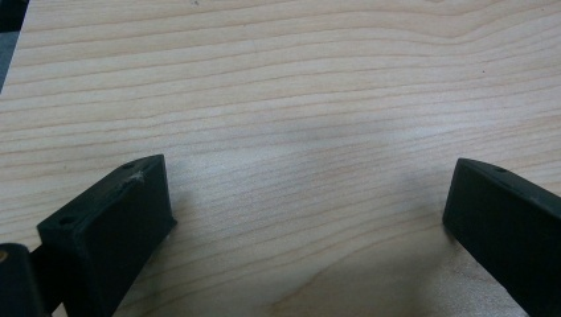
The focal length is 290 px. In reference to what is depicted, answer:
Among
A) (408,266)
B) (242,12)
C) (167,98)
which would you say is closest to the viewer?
(408,266)

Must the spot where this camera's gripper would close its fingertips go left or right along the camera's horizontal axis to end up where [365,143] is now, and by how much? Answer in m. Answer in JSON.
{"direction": "right", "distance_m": 0.021}

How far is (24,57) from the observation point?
0.404ft

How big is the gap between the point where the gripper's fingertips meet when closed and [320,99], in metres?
0.030

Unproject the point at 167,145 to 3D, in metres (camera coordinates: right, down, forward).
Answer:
(-0.041, -0.004, 0.106)

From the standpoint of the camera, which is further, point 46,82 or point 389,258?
point 46,82

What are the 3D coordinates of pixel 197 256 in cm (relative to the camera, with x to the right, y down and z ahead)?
(-2.6, 3.1, 9.0)

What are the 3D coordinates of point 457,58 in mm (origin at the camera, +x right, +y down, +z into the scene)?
(77, -43, 123)

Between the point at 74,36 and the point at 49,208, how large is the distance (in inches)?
3.15

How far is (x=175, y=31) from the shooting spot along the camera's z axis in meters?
0.130

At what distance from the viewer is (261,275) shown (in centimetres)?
8.8

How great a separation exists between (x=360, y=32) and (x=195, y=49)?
7.4 centimetres

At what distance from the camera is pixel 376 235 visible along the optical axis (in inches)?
3.67

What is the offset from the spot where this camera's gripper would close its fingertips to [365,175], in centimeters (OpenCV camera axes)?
(2.0, -0.1, -1.1)

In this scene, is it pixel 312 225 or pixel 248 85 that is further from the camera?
pixel 248 85

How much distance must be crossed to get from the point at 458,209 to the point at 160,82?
0.115 m

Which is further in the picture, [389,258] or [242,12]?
[242,12]

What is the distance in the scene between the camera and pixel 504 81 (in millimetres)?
117

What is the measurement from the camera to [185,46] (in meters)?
0.125

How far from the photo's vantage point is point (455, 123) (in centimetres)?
10.8

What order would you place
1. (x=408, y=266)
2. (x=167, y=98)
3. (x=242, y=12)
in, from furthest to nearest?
(x=242, y=12) > (x=167, y=98) > (x=408, y=266)

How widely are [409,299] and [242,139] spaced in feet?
0.247

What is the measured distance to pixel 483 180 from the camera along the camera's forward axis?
0.072 m

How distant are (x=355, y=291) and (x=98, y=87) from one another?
123mm

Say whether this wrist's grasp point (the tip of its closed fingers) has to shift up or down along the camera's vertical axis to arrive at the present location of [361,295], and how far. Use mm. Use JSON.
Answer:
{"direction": "down", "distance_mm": 35}

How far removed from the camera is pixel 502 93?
0.376 feet
